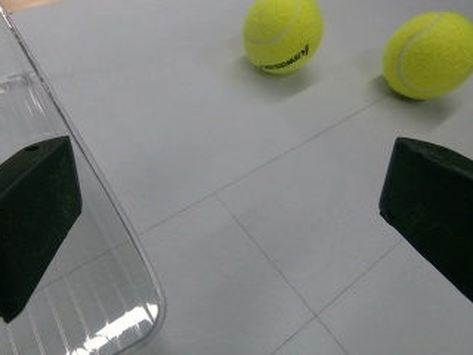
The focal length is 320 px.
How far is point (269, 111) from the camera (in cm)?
25.9
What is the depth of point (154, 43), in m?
0.310
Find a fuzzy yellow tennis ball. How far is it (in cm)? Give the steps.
Position in the image: (283, 28)
Edges: (243, 36), (321, 36)
Apparent size = 321 - 243 = 78 px
Actual size: about 6.2 cm
Depth = focal length * actual size / apparent size = 320 * 6.2 / 78 = 25.4 cm
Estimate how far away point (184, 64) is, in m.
0.292
